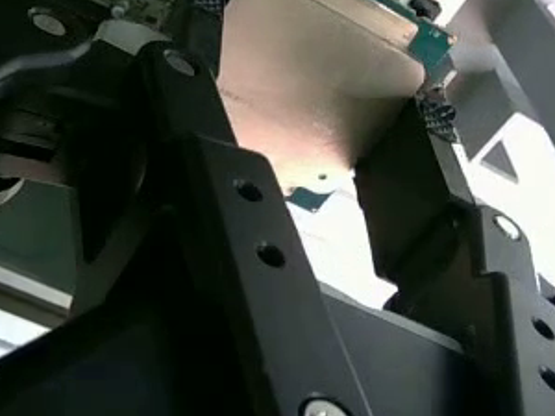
At what distance from the camera does the spot at 254,97 appear in millimeters? Answer: 142 mm
Which lies at a shorter distance from the camera: the spot at 115,283 or the spot at 400,195? Answer: the spot at 115,283
Is the spot at 398,13 set back farther from the camera than the spot at 380,405? Answer: yep
